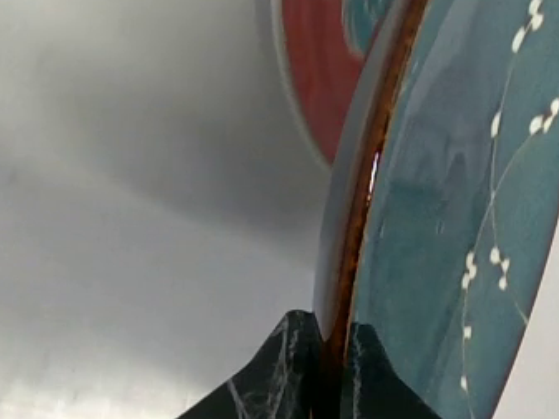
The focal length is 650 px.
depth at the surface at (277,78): 26.4 cm
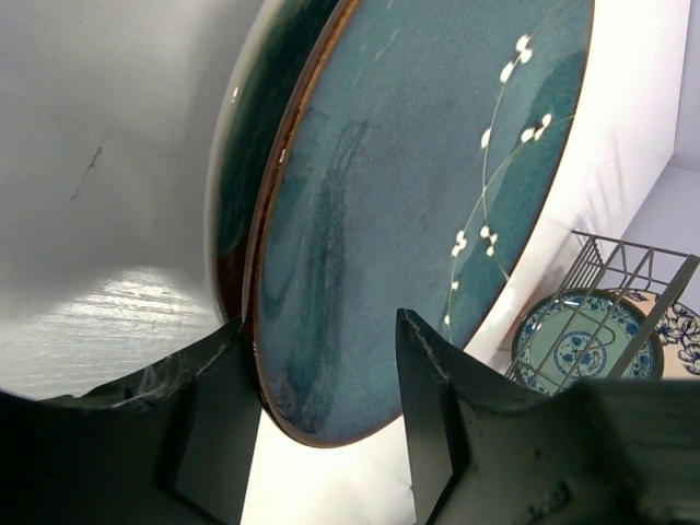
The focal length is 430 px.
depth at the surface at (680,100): 54.8 cm
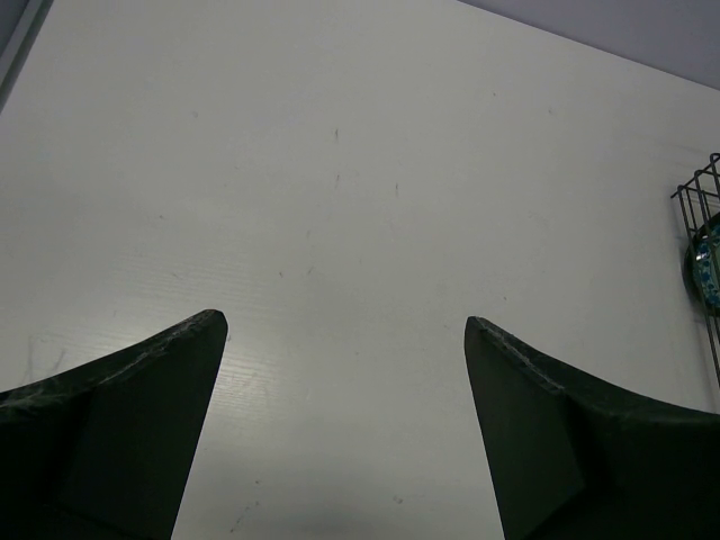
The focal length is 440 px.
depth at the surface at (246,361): 36.8 cm
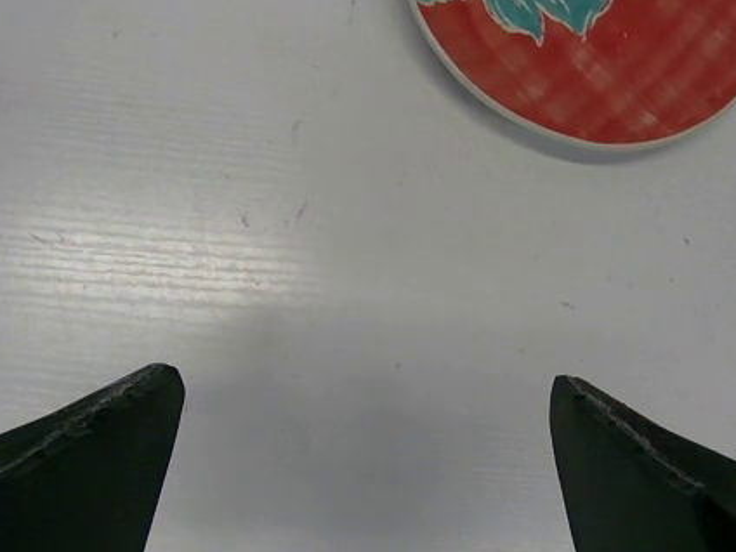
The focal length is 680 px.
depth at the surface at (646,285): 35.3 cm
